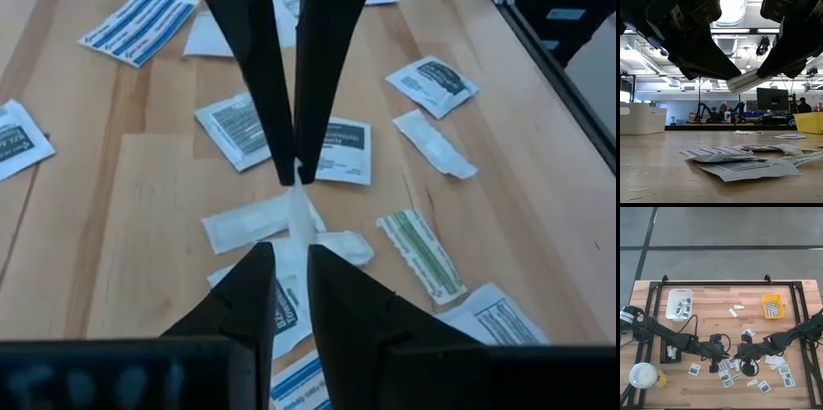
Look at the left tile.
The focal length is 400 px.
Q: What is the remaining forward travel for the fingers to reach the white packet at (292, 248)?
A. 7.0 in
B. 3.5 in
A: B
